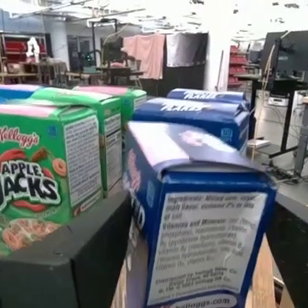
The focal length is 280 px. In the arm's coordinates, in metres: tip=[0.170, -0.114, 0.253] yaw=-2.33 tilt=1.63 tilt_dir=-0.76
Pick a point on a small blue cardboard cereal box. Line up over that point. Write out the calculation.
Small blue cardboard cereal box: pixel (194, 213)
Spot straight below the gripper: (197, 202)
Offset right in the image ≈ -0.003 m
Offset up in the image ≈ -0.028 m
Image right, in the arm's axes = (cos(yaw), sin(yaw)) = (cos(-2.33), sin(-2.33)) = (-0.688, -0.725)
Image up, in the arm's axes = (-sin(yaw), cos(yaw)) = (0.725, -0.688)
Move = offset right * image right + offset up * image up = -0.003 * (-0.688, -0.725) + (-0.028) * (0.725, -0.688) = (-0.018, 0.021) m
Target = tip + move = (0.170, -0.114) + (-0.018, 0.021) = (0.152, -0.093) m
Length of the move = sqrt((-0.018)^2 + 0.021^2) = 0.028 m
Already lined up (within 0.02 m)? 0.028 >= 0.02, so no
